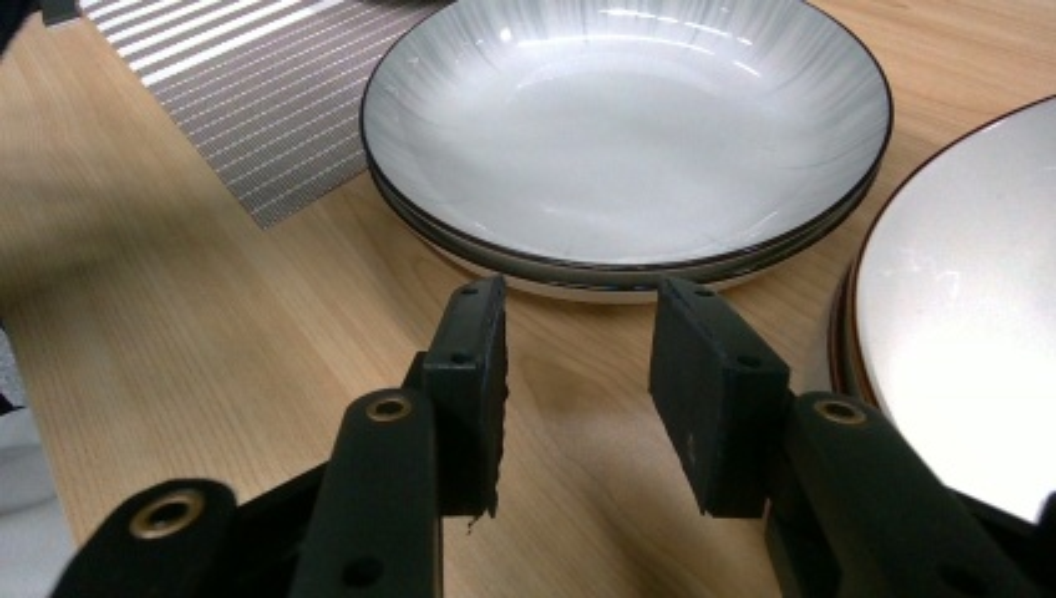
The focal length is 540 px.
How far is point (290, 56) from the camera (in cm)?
29.6
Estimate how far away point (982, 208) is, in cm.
10.0
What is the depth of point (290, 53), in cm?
29.7
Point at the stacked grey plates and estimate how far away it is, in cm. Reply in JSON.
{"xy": [628, 123], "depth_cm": 22.0}
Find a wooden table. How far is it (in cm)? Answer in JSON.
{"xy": [163, 337], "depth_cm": 18.6}
